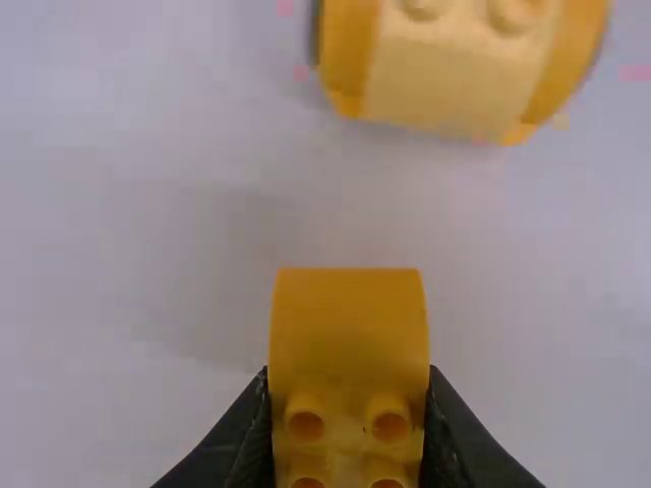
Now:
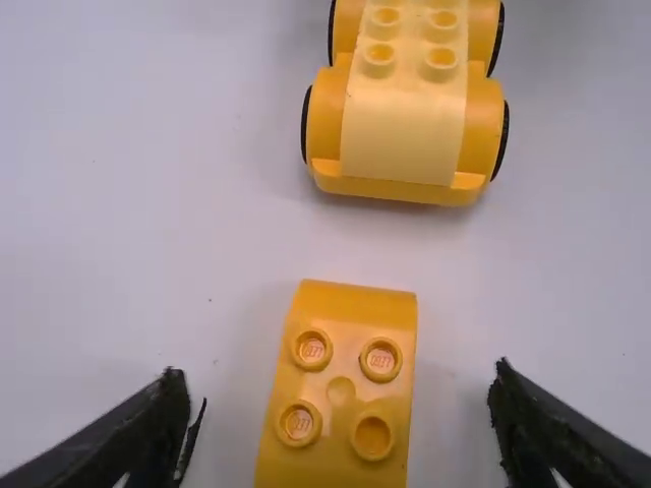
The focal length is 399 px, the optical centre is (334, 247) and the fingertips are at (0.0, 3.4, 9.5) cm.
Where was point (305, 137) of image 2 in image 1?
[317, 51]
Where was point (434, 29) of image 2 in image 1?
out of view
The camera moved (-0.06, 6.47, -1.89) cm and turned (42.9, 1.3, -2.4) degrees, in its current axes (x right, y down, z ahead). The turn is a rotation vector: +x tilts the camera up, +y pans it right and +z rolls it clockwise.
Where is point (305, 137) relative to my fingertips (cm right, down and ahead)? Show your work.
Match in image 1: (317, 51)
Lens distortion: small
With the camera's turn undone = (317, 51) rotated by (-42.9, -1.3, 2.4) degrees = (310, 366)
Shift in y = 366 - 137 = 229 px
Pixels from centre = 366 - 247 = 119 px
Depth = (focal length × move down - pixels from centre × move ahead) / shift = (399 × 6.47 - 119 × (-1.89)) / 229 = (2581.53 - (-224.91)) / 229 = 2806.44 / 229 = 12.3 cm
Right of the camera = (x - centre x) × depth / focal length = (305 - 334) × 12.3 / 399 = -0.9 cm
Down from the camera = (y - centre y) × depth / focal length = (137 - 247) × 12.3 / 399 = -3.4 cm
Offset = (right, down, depth) - fingertips = (-0.9, -3.4, 12.3) - (0.0, 3.4, 9.5) = (-0.9, -6.8, 2.8) cm
Would the fingertips close on that exact spot? no
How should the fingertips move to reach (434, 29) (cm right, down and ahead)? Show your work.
Match in image 1: out of view, so can't triangulate
Depth ≈ 11.2 cm
Right of the camera = (x - centre x) × depth / focal length = (434 - 334) × 11.2 / 399 = 2.8 cm
Down from the camera = (y - centre y) × depth / focal length = (29 - 247) × 11.2 / 399 = -6.1 cm
Offset = (right, down, depth) - fingertips = (2.8, -6.1, 11.2) - (0.0, 3.4, 9.5) = (2.8, -9.5, 1.7) cm
Would the fingertips close on that exact spot? no
